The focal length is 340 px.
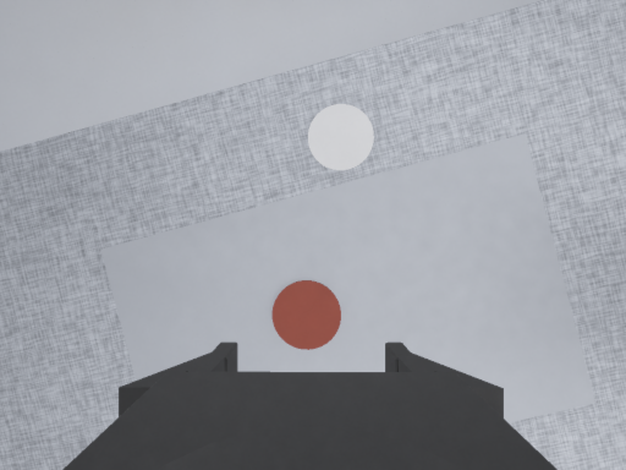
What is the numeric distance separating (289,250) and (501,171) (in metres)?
0.29

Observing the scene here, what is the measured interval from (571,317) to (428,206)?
9.10 inches

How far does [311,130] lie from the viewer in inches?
17.44

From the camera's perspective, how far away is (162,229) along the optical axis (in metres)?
0.46

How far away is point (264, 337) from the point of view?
17.85 inches

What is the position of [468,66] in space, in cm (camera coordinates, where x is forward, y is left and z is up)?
(43.6, -20.1, 21.7)

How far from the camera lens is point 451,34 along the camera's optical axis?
0.44 meters

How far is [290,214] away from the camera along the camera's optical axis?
449 mm

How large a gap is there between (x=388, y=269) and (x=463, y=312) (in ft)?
0.37

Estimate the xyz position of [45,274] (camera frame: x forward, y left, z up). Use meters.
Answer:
(0.468, 0.369, -0.055)

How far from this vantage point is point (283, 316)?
44.8 centimetres

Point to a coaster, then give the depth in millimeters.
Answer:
[306,315], 446 millimeters

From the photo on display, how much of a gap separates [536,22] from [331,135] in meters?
0.29

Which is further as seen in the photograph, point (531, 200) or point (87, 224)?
point (87, 224)

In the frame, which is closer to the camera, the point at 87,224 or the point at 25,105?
the point at 87,224

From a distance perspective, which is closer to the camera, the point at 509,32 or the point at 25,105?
the point at 509,32

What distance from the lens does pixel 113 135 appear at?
1.509ft

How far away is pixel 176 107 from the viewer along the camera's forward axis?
45.5 cm
